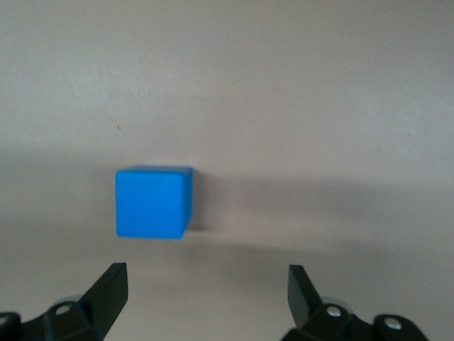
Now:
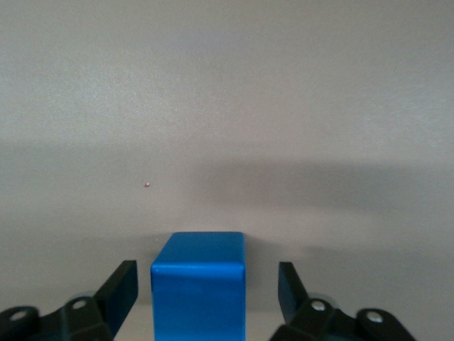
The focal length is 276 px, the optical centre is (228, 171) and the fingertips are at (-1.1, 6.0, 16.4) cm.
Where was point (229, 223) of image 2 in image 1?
[182, 159]
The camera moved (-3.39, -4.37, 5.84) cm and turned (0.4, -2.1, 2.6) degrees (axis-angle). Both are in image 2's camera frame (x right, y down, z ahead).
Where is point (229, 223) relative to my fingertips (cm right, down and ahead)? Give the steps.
Same point in image 1: (182, 159)
Lens distortion: small
With the camera's turn undone = (182, 159) rotated by (-0.4, 2.1, -2.6) degrees = (192, 163)
Parallax in y = 163 - 223 = -60 px
Pixels from centre = 163 - 171 = -8 px
Depth = (focal length * move down - pixels from centre * move ahead) / parallax = (276 * (-4.37) - (-8) * 5.84) / (-60) = (-1206.12 - (-46.72)) / (-60) = -1159.4 / (-60) = 19.3 cm
Right of the camera = (x - centre x) * depth / focal length = (229 - 228) * 19.3 / 276 = 0.1 cm
Down from the camera = (y - centre y) * depth / focal length = (223 - 171) * 19.3 / 276 = 3.6 cm
From the fingertips = (right, down, depth) - fingertips = (0.1, 3.6, 19.3) - (-1.1, 6.0, 16.4) = (1.2, -2.4, 2.9) cm
If I closed now, would that point be between the fingertips? no
